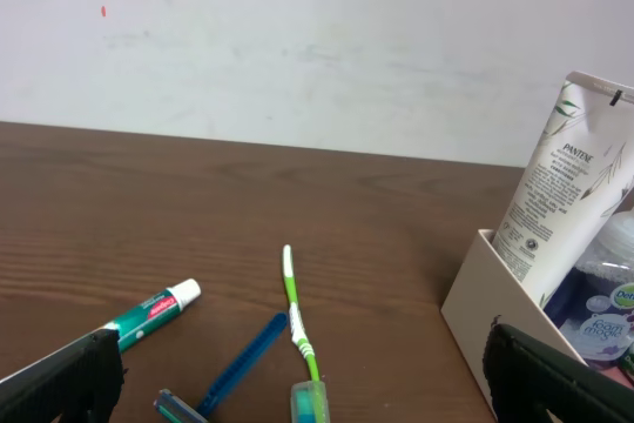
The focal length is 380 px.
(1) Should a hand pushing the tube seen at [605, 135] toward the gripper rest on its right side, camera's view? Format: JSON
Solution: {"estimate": "yes"}
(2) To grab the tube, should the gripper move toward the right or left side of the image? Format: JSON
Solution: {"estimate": "right"}
